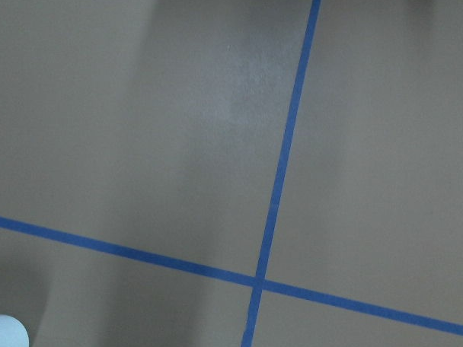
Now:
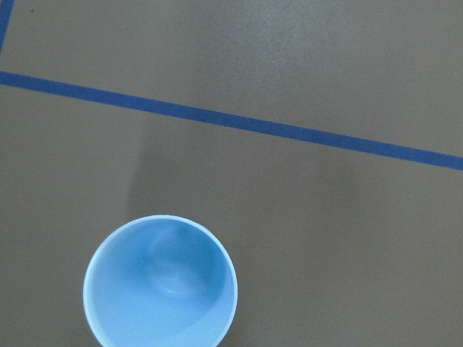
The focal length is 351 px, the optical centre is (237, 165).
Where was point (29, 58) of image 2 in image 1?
out of view
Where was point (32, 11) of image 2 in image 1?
out of view
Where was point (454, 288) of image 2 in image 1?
out of view
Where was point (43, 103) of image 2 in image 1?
out of view
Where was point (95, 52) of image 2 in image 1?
[5, 212]
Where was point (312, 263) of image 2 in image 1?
out of view
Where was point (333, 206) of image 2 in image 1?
out of view
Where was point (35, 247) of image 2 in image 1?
out of view
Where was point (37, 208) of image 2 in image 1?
out of view
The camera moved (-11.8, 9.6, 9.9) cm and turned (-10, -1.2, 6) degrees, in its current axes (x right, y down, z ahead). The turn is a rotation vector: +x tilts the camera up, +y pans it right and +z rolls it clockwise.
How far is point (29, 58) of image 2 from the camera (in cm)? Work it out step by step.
Same point in image 1: out of view, so can't triangulate
Estimated depth ≈ 26.7 cm
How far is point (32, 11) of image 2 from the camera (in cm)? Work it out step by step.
Same point in image 1: out of view, so can't triangulate
Estimated depth ≈ 27.0 cm
